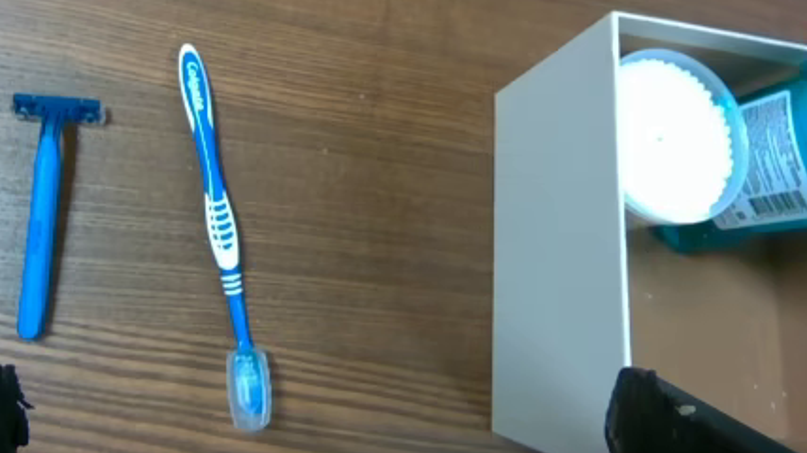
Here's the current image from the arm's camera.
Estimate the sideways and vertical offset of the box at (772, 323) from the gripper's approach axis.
right by 267 mm; down by 159 mm
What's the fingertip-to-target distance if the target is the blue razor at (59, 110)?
approx. 237 mm
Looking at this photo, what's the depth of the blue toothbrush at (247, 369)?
approx. 276 mm
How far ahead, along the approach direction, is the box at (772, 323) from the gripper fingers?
approx. 212 mm
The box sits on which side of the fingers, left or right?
right
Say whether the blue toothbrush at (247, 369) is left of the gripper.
yes
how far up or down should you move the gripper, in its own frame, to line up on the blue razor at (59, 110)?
down by 24 mm
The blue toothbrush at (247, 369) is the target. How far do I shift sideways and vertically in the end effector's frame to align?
left by 31 mm; down by 125 mm
